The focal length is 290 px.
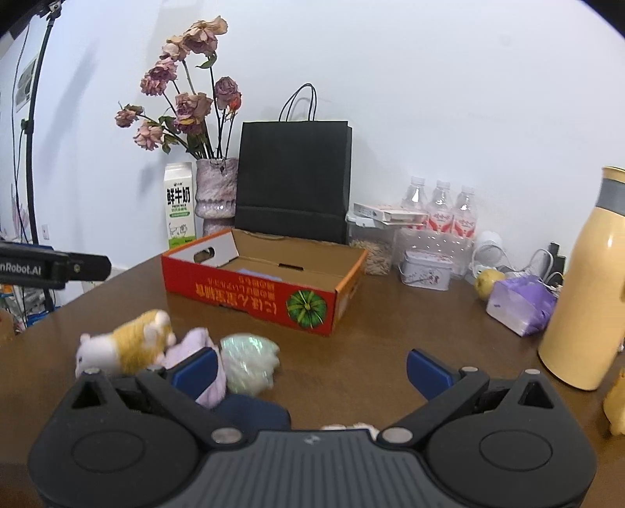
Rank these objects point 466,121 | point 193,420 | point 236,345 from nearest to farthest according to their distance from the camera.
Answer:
1. point 193,420
2. point 236,345
3. point 466,121

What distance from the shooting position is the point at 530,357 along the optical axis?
1.148ft

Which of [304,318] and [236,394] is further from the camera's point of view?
[304,318]

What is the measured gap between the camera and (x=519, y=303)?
41.0 cm

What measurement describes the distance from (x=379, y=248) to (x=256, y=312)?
311 millimetres

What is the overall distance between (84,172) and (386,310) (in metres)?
1.248

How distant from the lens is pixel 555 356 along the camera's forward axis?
0.304 meters

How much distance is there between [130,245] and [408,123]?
0.993 meters

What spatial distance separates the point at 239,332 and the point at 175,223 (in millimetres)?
403

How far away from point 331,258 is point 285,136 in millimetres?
281

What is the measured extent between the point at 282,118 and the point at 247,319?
521mm

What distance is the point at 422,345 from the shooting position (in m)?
0.390

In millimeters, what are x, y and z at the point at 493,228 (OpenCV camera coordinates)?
(450, -132, 619)

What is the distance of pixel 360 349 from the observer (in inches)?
14.90

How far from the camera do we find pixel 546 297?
1.363 ft

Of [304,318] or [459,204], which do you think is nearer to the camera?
[304,318]

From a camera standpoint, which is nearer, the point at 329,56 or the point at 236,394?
the point at 236,394

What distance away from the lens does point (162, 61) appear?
41.3cm

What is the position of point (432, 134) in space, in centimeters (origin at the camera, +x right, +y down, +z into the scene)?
(28.0, -34.7, 58.1)

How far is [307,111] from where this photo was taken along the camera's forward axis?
63.3 centimetres

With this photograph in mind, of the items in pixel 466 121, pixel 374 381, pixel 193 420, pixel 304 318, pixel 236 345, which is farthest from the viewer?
pixel 466 121

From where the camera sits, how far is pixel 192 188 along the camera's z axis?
2.076 ft

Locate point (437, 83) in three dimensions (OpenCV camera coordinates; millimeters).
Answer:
(295, -473, 527)
